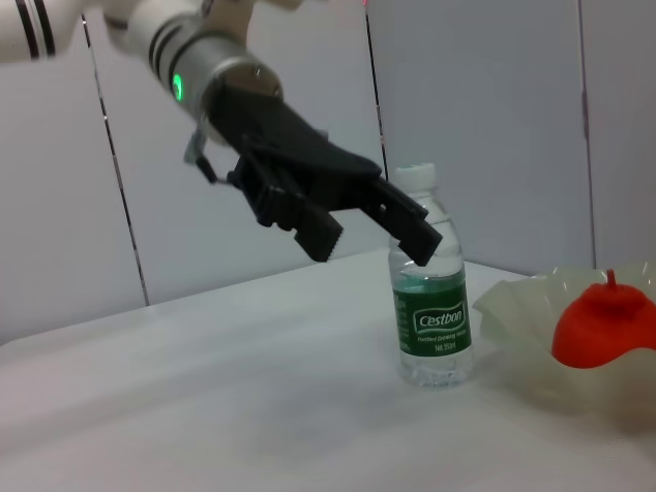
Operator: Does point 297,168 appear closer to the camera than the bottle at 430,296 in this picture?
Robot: yes
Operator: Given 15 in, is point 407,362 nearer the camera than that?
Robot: no
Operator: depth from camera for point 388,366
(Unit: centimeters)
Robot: 56
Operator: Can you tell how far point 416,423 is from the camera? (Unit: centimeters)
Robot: 45
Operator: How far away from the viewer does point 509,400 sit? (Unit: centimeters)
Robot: 47
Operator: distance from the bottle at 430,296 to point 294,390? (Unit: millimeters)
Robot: 150
